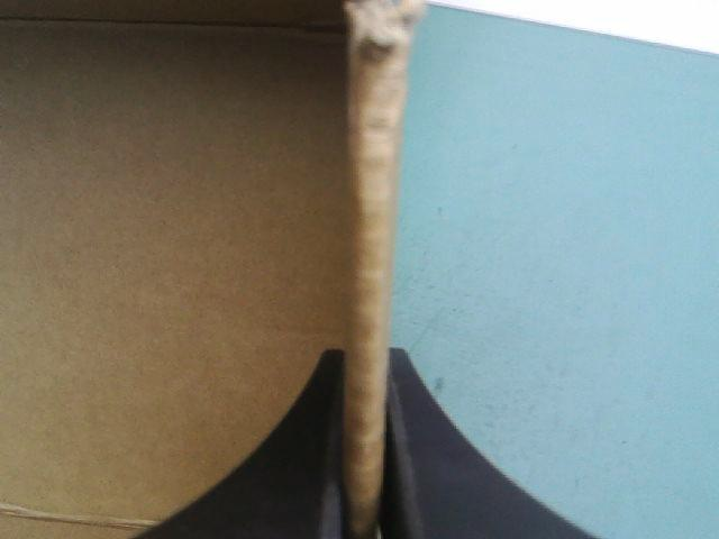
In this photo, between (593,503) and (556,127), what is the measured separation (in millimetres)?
304

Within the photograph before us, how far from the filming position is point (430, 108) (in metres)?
0.514

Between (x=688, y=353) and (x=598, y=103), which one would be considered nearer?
(x=688, y=353)

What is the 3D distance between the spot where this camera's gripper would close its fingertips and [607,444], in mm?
341

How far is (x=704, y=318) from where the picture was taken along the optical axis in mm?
423

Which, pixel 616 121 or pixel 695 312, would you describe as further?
pixel 616 121

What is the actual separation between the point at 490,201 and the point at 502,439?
19.2 centimetres

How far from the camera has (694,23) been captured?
51.9 centimetres

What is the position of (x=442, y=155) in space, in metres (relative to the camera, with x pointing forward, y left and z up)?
(0.495, -0.075, 0.078)

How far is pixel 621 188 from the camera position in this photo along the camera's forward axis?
1.540 feet

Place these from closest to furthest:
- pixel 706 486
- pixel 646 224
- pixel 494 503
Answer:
pixel 494 503
pixel 706 486
pixel 646 224

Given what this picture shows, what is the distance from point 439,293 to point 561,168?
0.155 meters

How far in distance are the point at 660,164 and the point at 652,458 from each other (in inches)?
9.40

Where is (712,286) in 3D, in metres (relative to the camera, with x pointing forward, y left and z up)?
(0.431, -0.273, -0.034)

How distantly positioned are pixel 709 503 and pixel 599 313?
0.466 feet

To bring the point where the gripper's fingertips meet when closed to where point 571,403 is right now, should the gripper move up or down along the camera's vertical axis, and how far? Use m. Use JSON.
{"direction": "down", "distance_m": 0.085}

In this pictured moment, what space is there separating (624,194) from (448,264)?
0.520ft

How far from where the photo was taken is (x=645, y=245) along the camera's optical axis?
449 mm

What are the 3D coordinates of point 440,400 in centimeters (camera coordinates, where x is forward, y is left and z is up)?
(41.5, -6.2, -11.7)

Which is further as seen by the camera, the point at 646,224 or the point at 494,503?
the point at 646,224

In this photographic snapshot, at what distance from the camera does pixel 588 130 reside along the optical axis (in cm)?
49.2

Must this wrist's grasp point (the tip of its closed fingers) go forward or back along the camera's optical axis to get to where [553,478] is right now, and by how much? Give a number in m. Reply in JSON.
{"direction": "forward", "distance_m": 0.267}

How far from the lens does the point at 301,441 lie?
0.269ft

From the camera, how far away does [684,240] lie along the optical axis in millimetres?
447

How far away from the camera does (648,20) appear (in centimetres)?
52.4

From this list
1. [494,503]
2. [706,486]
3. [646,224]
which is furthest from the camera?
[646,224]

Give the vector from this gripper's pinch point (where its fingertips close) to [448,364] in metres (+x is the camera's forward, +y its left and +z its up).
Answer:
(0.303, -0.068, -0.061)
